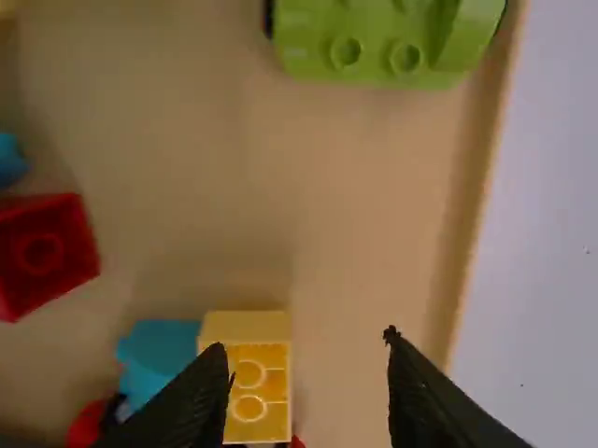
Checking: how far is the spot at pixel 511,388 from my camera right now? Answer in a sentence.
I'd say 17.2 cm.
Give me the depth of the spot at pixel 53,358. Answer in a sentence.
I'd say 15.0 cm.
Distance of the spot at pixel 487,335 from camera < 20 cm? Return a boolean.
true
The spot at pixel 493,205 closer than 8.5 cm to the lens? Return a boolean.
false
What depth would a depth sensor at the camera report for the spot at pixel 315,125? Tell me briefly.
Depth: 12.3 cm.
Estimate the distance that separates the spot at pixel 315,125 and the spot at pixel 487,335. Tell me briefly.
Around 11.8 cm, point to point.
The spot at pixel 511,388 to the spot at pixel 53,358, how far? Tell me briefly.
Looks like 20.5 cm.
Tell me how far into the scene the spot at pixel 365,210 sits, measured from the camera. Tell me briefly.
13.5 cm from the camera.
